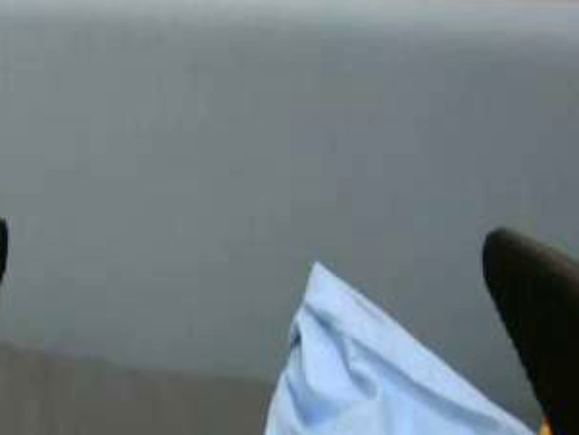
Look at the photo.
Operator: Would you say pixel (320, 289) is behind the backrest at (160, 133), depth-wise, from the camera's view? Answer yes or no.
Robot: no
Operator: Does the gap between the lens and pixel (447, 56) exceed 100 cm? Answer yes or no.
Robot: no
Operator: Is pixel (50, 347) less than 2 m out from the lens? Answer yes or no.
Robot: yes
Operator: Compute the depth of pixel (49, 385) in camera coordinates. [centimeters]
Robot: 65.0 cm
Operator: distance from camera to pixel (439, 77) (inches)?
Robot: 30.5 in
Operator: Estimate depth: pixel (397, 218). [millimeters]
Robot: 792 mm
